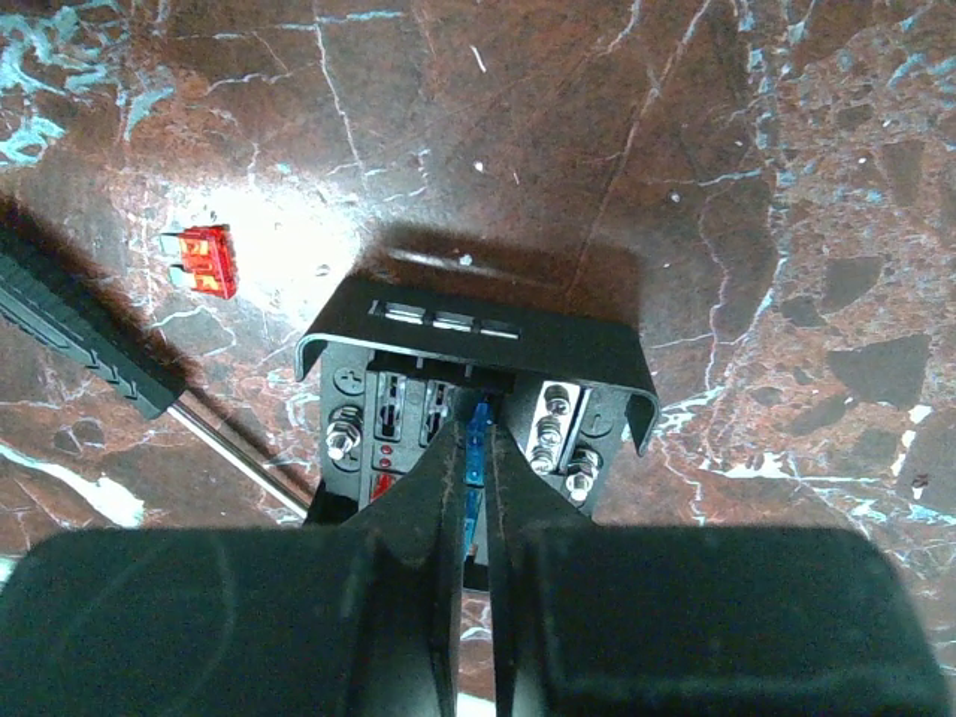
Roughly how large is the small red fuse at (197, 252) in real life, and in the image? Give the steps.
Actual size ≈ 1.8 cm
Edge pixels: (193, 227), (204, 292)
Size in pixels = √((204 - 193)² + (292 - 227)²) = 66 px
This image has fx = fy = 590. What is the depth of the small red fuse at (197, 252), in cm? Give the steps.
Distance = focal length × actual size / size in pixels = 590 × 1.8 / 66 = 16.1 cm
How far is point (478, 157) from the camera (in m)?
0.14
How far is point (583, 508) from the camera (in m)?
0.17
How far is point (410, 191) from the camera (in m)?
0.15
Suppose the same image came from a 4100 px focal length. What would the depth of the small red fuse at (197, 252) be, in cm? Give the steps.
Distance = focal length × actual size / size in pixels = 4100 × 1.8 / 66 = 111.8 cm
